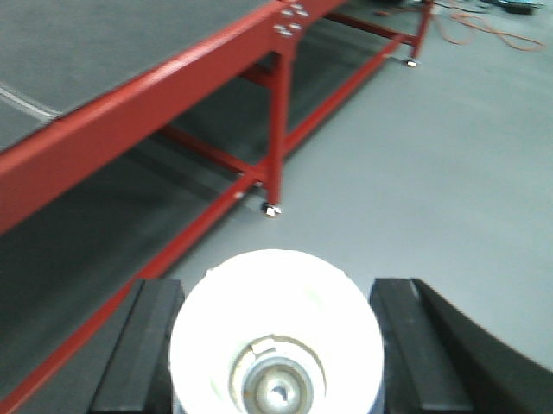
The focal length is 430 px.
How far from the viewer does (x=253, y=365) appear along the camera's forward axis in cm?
11.4

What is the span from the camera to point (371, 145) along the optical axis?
6.306 feet

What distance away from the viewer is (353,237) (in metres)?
1.553

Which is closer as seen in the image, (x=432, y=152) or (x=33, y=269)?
(x=33, y=269)

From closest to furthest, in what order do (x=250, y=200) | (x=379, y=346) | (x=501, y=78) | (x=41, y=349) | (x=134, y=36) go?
(x=379, y=346)
(x=134, y=36)
(x=41, y=349)
(x=250, y=200)
(x=501, y=78)

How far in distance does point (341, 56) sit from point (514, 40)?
1048mm

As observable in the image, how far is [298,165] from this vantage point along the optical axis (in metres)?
1.828

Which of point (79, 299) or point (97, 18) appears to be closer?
point (97, 18)

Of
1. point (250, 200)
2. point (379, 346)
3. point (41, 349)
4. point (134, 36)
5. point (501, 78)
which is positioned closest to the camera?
point (379, 346)

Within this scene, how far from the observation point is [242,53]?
2.997 feet

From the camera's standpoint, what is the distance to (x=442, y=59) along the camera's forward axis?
7.998 feet

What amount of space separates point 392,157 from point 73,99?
1.454m

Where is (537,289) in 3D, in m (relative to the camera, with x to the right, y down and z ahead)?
(0.866, 0.320, 1.435)

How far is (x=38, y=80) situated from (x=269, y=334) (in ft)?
2.296

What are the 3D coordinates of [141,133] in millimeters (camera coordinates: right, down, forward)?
(-243, -109, 774)

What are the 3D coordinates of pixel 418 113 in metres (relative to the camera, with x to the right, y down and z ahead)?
(0.691, -0.390, 2.086)

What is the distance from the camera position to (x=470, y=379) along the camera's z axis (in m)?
0.086

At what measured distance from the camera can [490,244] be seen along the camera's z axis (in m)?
1.559

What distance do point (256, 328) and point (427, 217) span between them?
5.319ft

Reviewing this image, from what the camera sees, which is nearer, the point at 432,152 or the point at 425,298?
the point at 425,298

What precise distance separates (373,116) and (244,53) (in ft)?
4.191

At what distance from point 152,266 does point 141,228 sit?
27.3 cm

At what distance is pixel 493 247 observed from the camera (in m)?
1.550
